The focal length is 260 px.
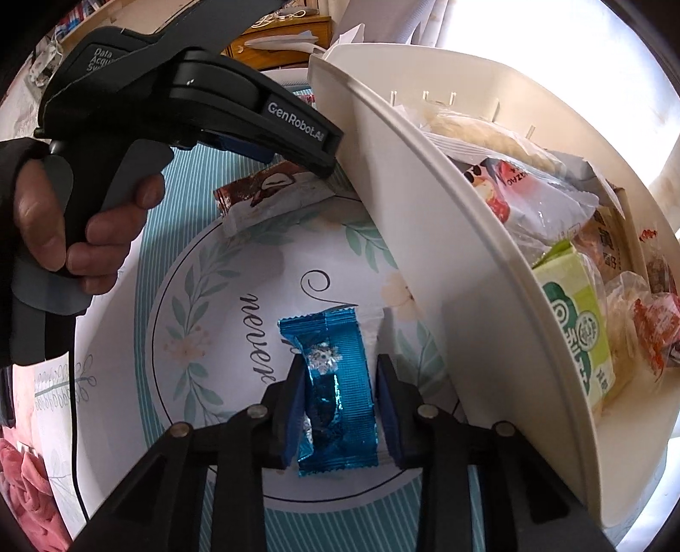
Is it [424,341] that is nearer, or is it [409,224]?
[409,224]

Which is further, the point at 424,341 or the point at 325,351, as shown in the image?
the point at 424,341

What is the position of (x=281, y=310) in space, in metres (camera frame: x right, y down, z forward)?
(-0.033, 0.019, 0.146)

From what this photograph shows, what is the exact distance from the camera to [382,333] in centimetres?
13.8

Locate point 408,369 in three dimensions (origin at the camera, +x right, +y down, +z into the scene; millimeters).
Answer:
(36, 49, 129)

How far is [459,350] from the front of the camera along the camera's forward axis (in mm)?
99

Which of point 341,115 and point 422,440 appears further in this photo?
point 341,115

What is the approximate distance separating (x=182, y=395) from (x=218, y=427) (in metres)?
0.077

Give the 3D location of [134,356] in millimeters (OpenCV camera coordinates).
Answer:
(-140, 52, 131)

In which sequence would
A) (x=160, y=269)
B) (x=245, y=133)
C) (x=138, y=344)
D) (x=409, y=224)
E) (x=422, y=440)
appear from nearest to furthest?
(x=422, y=440) < (x=245, y=133) < (x=409, y=224) < (x=138, y=344) < (x=160, y=269)

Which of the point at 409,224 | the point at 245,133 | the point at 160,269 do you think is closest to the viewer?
the point at 245,133

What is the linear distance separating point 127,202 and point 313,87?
0.157 metres

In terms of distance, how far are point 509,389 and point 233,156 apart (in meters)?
0.267

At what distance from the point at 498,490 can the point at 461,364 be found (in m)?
0.063

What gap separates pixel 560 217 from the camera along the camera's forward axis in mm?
92

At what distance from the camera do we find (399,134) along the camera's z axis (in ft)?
0.277

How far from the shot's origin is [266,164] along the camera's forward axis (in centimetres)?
19.1

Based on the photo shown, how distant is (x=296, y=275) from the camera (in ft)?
0.513

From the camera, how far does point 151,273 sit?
0.528 ft

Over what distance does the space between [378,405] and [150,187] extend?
145mm

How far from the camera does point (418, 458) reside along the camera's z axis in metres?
0.061

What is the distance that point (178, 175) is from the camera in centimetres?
21.3

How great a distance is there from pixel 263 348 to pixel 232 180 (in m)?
0.148
